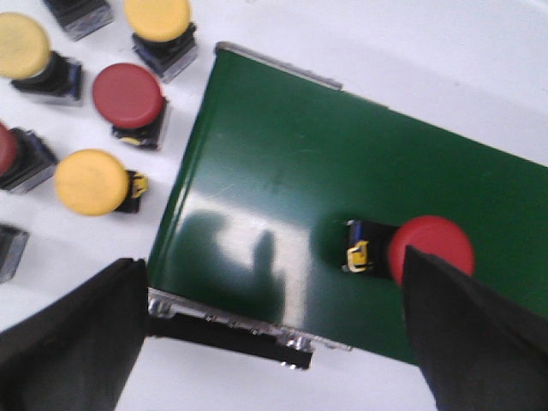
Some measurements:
So how far away from us is the yellow button at (92, 180) in this picture (millimeters)? Answer: 233 mm
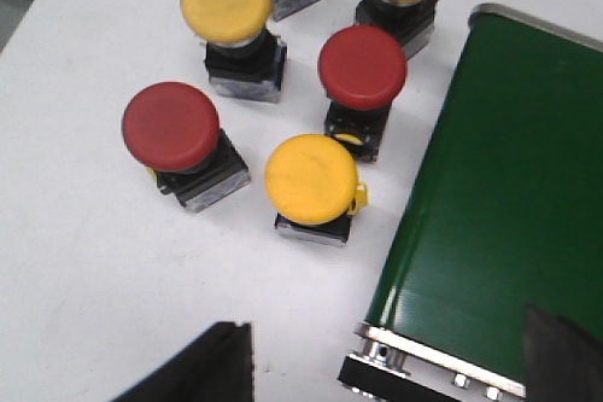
So how far away from us is the red button at (170, 120) in this picture (millimeters)? Answer: 243 mm
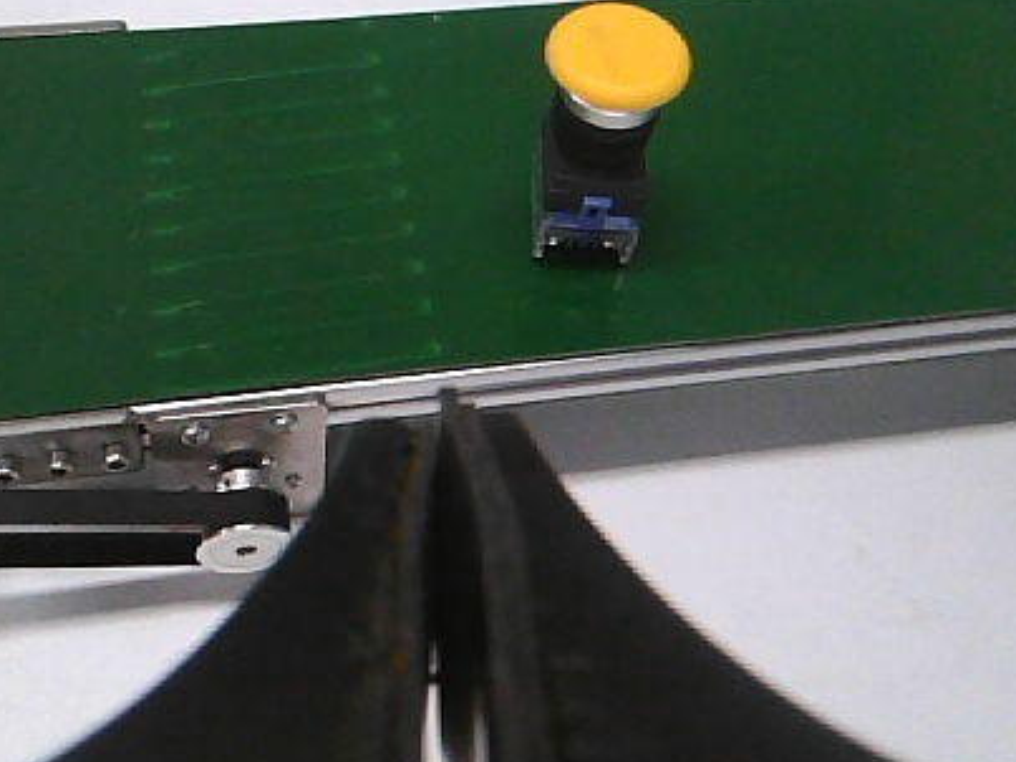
So how far away from us is the green conveyor belt at (240, 208) in this picture (millimeters)? Answer: 385 mm
